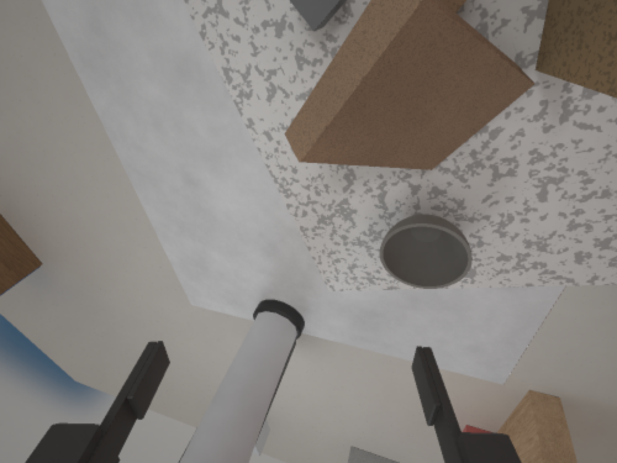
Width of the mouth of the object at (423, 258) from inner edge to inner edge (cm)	8
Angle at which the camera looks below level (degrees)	46
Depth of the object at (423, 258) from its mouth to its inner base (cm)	4
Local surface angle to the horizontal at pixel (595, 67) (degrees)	73
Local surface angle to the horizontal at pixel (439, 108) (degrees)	51
